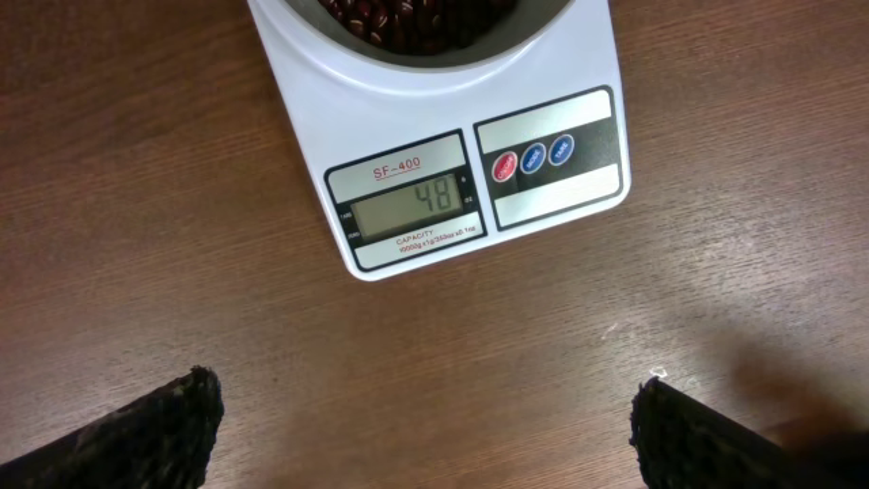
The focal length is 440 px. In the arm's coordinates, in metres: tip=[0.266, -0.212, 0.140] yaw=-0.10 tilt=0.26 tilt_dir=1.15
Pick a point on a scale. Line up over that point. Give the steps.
Scale: pixel (463, 143)
Going straight down, the gripper lands at: (412, 257)
Offset right in the picture ≈ 0.024 m
Offset up in the picture ≈ 0.058 m
Picture right, in the arm's axes = (cos(yaw), sin(yaw)) = (cos(-0.10), sin(-0.10)) = (0.995, -0.100)
Picture up, in the arm's axes = (-sin(yaw), cos(yaw)) = (0.100, 0.995)
Move = offset right × picture right + offset up × picture up = 0.024 × (0.995, -0.100) + 0.058 × (0.100, 0.995) = (0.030, 0.055) m
Target = tip + move = (0.266, -0.212) + (0.030, 0.055) = (0.296, -0.157) m
Length of the move = √(0.030² + 0.055²) = 0.063 m
Lined up before the move (within 0.02 m)? 0.063 ≥ 0.02, so no
